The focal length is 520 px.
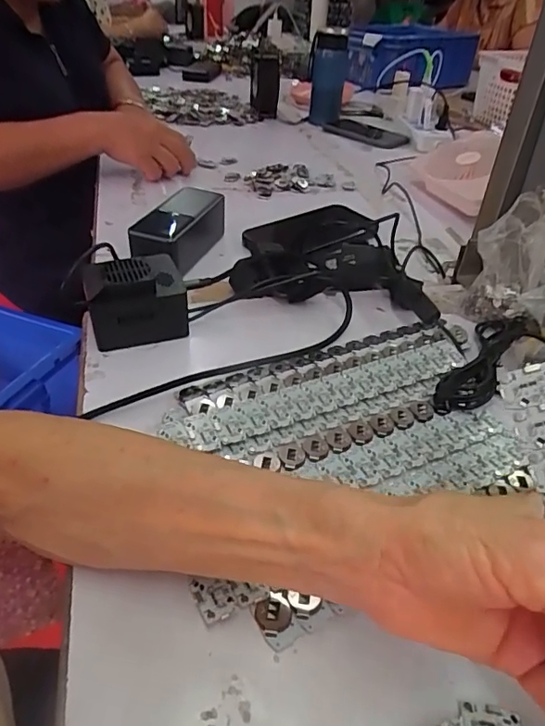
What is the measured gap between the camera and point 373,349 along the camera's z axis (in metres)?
0.422

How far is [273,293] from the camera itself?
1.628 feet

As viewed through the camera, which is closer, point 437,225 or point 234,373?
point 234,373

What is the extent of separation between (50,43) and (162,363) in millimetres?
764

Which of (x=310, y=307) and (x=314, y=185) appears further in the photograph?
(x=314, y=185)

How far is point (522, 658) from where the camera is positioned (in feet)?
0.667

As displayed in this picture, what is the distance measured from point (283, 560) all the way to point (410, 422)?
18.1 cm

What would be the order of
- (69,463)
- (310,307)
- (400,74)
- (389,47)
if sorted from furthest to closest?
(389,47)
(400,74)
(310,307)
(69,463)

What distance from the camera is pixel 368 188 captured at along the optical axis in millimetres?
789

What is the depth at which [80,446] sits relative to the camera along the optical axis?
0.255 m

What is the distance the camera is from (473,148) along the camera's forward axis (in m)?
0.763

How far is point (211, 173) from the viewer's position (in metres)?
0.795

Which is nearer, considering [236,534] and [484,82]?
[236,534]

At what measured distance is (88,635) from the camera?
0.244 m

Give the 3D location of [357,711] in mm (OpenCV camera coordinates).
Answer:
(38, 154, 228)

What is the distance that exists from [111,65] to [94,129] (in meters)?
0.437

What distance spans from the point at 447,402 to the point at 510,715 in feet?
0.664

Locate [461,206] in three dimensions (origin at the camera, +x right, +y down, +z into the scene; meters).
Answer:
(0.259, -0.216, 0.708)

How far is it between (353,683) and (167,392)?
219mm

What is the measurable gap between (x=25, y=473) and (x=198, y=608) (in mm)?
108

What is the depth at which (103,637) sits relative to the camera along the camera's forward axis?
0.800 feet

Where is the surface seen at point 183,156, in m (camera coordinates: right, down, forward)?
(-0.127, -0.298, 0.742)

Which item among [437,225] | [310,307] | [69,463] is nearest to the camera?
[69,463]
